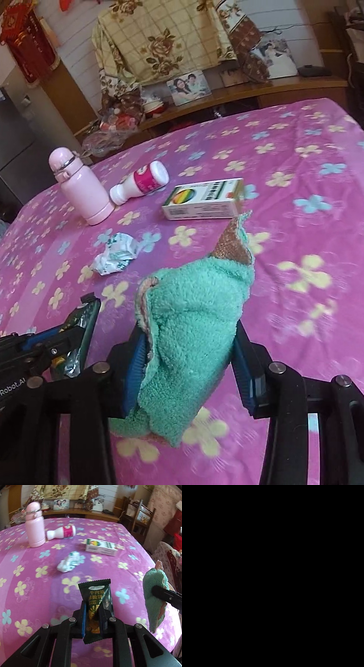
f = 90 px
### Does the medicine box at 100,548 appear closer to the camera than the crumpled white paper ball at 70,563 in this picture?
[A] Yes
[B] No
B

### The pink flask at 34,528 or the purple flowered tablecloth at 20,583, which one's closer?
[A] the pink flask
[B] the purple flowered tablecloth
B

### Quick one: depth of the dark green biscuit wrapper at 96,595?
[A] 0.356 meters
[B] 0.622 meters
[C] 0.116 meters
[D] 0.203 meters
C

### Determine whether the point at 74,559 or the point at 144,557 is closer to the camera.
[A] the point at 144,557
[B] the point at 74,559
B

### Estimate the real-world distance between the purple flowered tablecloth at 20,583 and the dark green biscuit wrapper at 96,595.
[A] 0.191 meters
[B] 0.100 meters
A

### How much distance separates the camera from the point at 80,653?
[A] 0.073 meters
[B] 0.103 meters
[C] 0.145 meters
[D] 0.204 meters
B

